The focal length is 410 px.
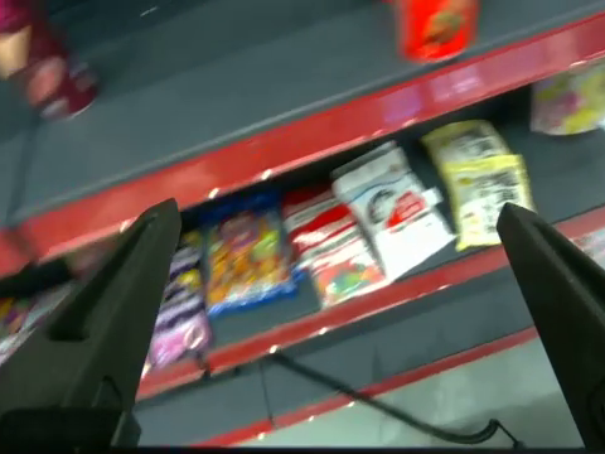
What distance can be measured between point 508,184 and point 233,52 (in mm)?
543

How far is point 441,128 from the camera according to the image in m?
0.866

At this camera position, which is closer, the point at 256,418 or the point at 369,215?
the point at 369,215

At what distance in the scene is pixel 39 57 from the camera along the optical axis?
43.4cm

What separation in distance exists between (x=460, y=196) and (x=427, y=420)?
1.980 ft

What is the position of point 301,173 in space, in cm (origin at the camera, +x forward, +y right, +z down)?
(87.1, 0.0, -11.1)

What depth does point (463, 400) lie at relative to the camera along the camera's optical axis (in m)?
1.035

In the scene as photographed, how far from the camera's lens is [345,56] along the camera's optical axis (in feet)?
1.396

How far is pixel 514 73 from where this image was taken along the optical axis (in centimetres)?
39.2

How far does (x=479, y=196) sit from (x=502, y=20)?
1.326 ft

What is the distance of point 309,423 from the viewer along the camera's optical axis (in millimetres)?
1045

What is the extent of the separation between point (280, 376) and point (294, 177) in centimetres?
52.7

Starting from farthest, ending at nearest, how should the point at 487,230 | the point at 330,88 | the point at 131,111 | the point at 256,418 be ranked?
the point at 256,418
the point at 487,230
the point at 131,111
the point at 330,88

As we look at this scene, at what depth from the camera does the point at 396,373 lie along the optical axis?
1.014 meters

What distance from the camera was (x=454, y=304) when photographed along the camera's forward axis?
1068mm

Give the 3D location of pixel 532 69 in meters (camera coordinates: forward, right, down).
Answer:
(0.394, 0.220, -0.150)

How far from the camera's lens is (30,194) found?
1.396 feet

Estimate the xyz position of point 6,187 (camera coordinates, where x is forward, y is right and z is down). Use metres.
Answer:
(0.445, -0.311, -0.042)

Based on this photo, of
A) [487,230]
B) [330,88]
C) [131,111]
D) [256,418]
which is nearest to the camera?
[330,88]

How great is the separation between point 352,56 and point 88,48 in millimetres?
382

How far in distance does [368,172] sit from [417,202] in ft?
0.361

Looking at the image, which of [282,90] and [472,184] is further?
[472,184]

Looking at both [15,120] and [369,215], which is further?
[369,215]
